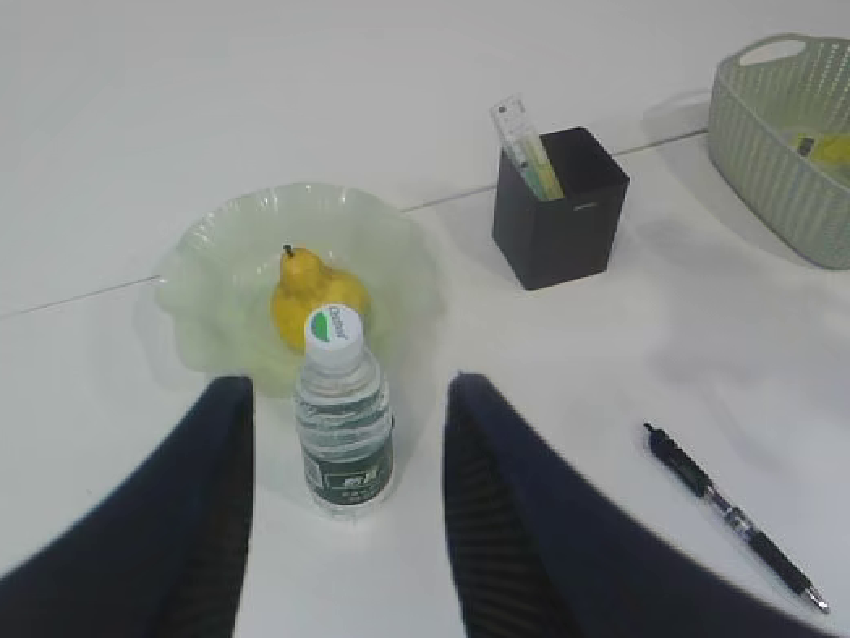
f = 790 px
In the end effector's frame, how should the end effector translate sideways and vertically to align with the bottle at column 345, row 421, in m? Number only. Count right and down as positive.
(0.003, 0.194)
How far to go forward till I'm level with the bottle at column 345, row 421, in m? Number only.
0.280
